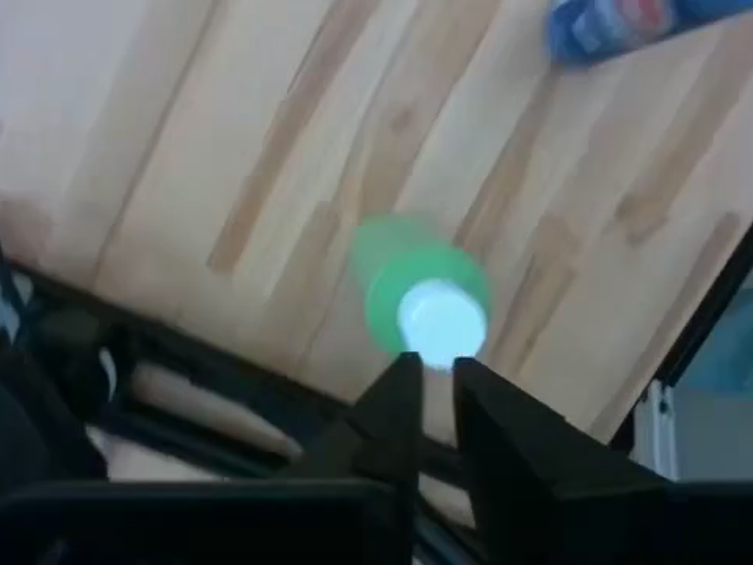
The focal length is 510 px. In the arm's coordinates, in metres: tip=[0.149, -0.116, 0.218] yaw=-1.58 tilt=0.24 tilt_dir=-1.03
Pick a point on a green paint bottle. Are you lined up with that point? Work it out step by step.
Green paint bottle: at (424, 281)
Spot straight below the gripper: (337, 241)
Error right in the image ~ 0.017 m
Error up in the image ~ 0.003 m
Image right, in the arm's axes = (cos(yaw), sin(yaw)) = (cos(-1.58), sin(-1.58)) = (-0.009, -1.000)
Image up, in the arm's axes = (-sin(yaw), cos(yaw)) = (1.000, -0.009)
Move = error right * image right + error up * image up = 0.017 * (-0.009, -1.000) + 0.003 * (1.000, -0.009) = (0.003, -0.017) m
Goal = tip + move = (0.149, -0.116) + (0.003, -0.017) = (0.152, -0.133) m
Distance to move = sqrt(0.003**2 + (-0.017)**2) = 0.017 m
Lined up (within 0.02 m)? 0.017 < 0.02, so yes
